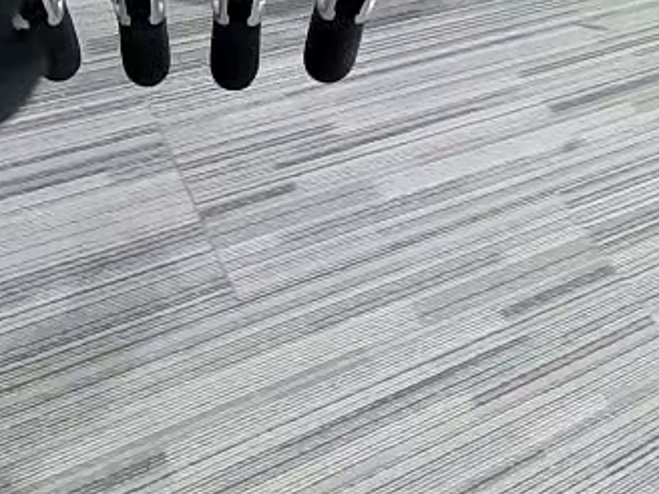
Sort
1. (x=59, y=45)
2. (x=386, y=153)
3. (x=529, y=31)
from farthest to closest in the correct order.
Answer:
(x=529, y=31) → (x=386, y=153) → (x=59, y=45)

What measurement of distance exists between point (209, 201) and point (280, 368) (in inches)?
8.07

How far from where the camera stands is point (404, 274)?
75.9 cm

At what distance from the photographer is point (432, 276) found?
2.527ft

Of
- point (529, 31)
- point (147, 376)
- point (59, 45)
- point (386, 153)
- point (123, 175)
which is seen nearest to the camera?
point (59, 45)

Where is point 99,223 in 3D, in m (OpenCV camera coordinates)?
(-0.250, -0.024, 0.659)

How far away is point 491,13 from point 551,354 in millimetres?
540

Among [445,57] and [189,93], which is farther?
[445,57]

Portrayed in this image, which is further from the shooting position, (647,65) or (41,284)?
(647,65)

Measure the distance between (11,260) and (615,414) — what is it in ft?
2.140

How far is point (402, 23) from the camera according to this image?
0.965m

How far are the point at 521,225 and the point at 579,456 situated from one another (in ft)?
0.880

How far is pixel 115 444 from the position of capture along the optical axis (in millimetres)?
567

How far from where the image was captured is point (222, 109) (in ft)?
2.580

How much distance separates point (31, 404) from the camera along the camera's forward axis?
55.4cm

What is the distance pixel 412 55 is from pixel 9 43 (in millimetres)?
934

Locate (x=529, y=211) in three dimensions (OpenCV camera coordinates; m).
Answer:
(0.240, -0.046, 0.866)

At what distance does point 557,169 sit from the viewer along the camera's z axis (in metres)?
0.916

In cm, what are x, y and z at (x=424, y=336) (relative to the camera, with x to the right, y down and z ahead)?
(9.7, 9.5, 72.8)

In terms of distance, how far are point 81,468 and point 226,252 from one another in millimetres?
267

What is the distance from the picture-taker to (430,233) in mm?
800

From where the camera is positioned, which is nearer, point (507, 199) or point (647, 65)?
point (507, 199)

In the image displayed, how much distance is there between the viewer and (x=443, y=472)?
0.663 metres
